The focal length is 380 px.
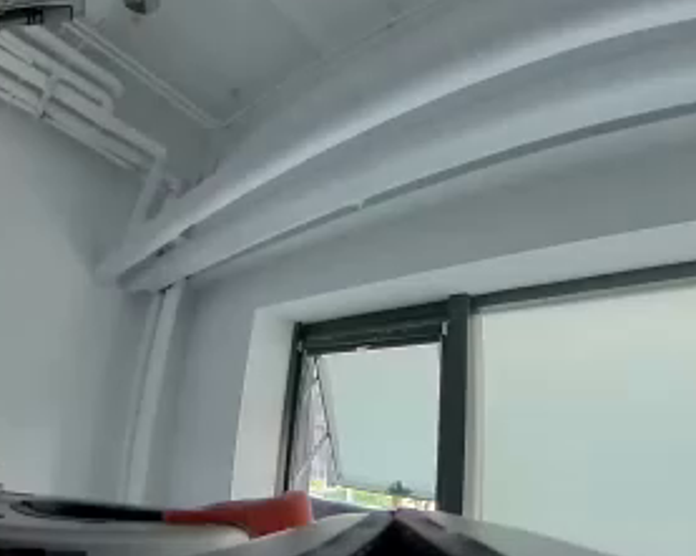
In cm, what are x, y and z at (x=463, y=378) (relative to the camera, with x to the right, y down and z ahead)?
(39.9, 34.7, 124.3)

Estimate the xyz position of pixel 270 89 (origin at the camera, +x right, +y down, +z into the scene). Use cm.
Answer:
(-51.0, -120.7, 233.8)

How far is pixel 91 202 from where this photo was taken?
2167mm

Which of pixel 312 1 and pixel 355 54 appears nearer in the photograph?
pixel 312 1

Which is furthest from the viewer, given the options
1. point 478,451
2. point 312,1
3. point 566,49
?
point 312,1

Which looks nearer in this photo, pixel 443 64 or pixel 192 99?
pixel 443 64

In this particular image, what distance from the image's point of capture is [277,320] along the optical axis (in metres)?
1.846

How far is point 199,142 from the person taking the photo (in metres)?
2.613

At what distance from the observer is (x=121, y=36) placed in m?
2.010

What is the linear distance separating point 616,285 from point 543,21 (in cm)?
82.5

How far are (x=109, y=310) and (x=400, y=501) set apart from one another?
1965 millimetres

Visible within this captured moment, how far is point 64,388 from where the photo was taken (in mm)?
1845

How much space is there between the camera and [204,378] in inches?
74.23

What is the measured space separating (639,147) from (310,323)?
154.8cm

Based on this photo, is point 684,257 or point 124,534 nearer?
point 124,534

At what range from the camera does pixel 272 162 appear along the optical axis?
1114 millimetres

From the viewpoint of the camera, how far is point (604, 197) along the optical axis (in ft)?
2.928

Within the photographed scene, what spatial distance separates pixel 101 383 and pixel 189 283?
789 mm

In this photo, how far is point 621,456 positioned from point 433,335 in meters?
0.781

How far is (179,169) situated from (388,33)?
5.099 feet

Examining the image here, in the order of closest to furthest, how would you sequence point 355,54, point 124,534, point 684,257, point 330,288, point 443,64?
1. point 124,534
2. point 443,64
3. point 684,257
4. point 330,288
5. point 355,54

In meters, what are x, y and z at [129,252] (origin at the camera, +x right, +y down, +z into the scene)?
(-1.091, -0.140, 1.799)

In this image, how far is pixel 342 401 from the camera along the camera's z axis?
182.0 cm
